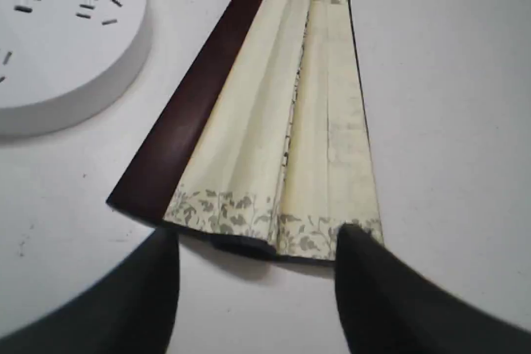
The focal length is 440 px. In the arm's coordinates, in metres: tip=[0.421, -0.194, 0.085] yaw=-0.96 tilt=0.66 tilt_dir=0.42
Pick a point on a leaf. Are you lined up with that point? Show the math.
Leaf: at (225, 229)
Going straight down, the gripper lands at: (221, 273)
Gap right in the image ~ 0.000 m
Gap up in the image ~ 0.019 m
Image right, in the arm's axes = (cos(yaw), sin(yaw)) = (cos(-0.96), sin(-0.96)) = (0.574, -0.819)
Image up, in the arm's axes = (-sin(yaw), cos(yaw)) = (0.819, 0.574)
Move = gap right * image right + gap up * image up = 0.000 * (0.574, -0.819) + 0.019 * (0.819, 0.574) = (0.016, 0.011) m
Target = tip + move = (0.421, -0.194) + (0.016, 0.011) = (0.437, -0.183) m
Length of the move = sqrt(0.016**2 + 0.011**2) = 0.019 m
Lined up (within 0.02 m)? 0.019 < 0.02, so yes
